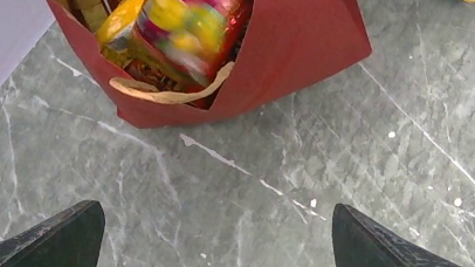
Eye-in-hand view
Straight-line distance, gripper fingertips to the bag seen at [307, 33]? I estimate 273 mm.
